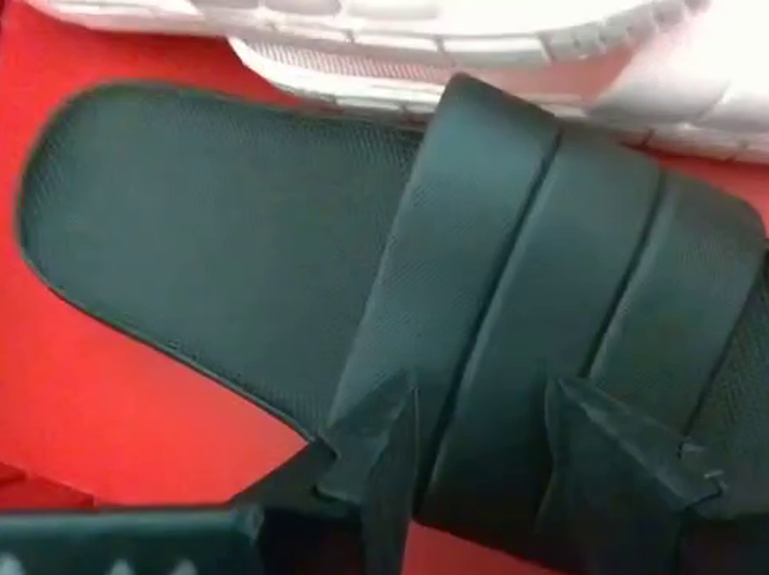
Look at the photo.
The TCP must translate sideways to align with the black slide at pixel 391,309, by 1.8 cm left.
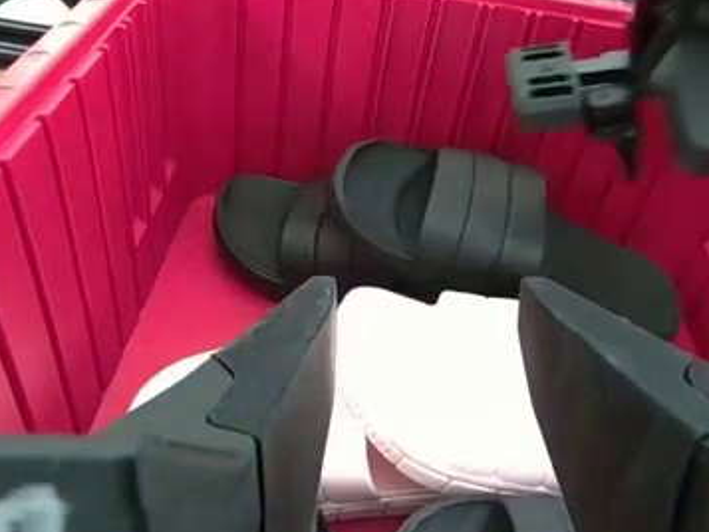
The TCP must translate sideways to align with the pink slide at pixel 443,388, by 2.7 cm right.
